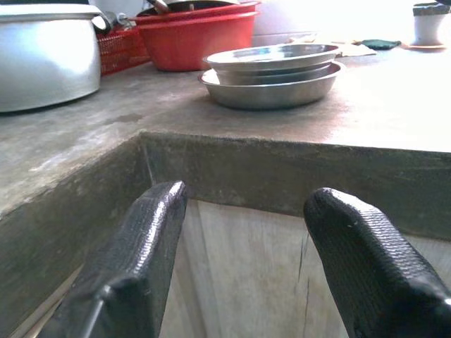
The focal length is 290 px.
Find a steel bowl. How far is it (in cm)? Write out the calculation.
Position in the image: (292, 94)
Edges: (208, 91), (332, 83)
Apparent size = sqrt((332 - 208)^2 + (91 - 83)^2) = 124 px
Actual size: about 13.4 cm
Distance = focal length * actual size / apparent size = 290 * 13.4 / 124 = 31.3 cm
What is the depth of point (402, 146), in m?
0.21
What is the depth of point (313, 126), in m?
0.26
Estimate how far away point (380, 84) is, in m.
0.37
